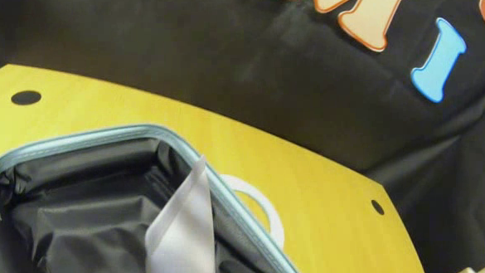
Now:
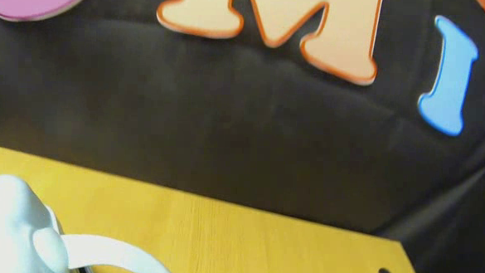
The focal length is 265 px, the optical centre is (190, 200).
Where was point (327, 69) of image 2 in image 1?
[353, 36]
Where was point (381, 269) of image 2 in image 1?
[373, 200]
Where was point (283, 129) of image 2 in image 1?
[311, 73]
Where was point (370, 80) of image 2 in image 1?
[380, 49]
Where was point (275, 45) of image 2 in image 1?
[323, 12]
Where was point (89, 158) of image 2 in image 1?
[135, 76]
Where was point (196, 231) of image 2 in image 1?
[235, 145]
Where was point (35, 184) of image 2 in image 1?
[81, 94]
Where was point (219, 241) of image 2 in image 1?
[254, 154]
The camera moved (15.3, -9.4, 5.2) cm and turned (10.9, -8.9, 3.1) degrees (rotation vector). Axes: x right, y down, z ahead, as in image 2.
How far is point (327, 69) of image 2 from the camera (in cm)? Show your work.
In image 1: (353, 36)
Lens distortion: too large to triangulate
Depth ≈ 31.8 cm
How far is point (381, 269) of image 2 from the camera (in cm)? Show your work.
In image 1: (373, 200)
Lens distortion: too large to triangulate
Depth ≈ 46.6 cm
